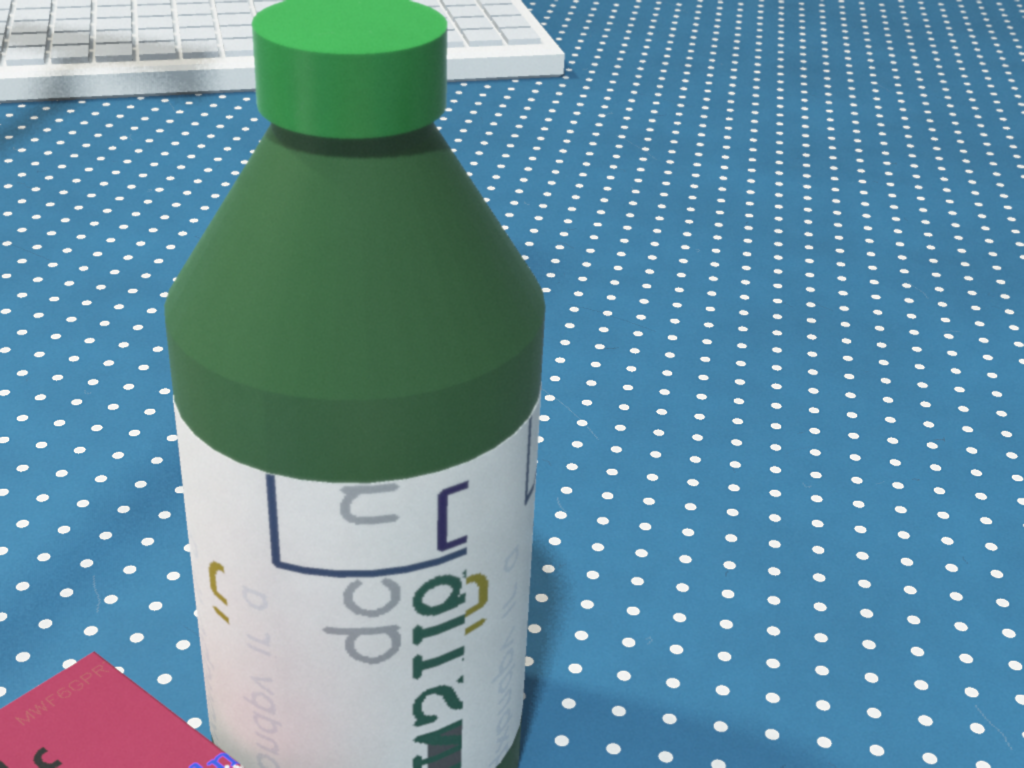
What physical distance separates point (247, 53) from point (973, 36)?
39.0cm

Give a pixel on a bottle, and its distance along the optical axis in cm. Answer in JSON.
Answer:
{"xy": [358, 415], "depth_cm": 21.0}

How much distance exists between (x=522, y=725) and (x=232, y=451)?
115 mm

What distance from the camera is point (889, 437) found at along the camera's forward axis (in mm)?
405

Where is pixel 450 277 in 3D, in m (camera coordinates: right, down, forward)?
(-0.010, -0.017, 0.214)

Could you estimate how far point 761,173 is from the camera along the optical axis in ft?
1.867

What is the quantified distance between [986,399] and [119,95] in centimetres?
39.7

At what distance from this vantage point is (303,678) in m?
0.241

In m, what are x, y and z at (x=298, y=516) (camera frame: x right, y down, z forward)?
(-0.035, 0.021, 0.221)

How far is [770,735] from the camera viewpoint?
11.91 inches

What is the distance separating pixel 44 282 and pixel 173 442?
112 mm

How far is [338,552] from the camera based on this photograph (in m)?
0.224

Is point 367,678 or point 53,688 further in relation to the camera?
point 53,688

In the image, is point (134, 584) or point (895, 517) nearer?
point (134, 584)

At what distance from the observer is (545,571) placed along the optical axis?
0.347 m

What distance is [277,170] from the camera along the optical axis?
0.212 metres

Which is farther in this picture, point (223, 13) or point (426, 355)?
point (223, 13)

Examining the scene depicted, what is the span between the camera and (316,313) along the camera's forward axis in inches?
8.22
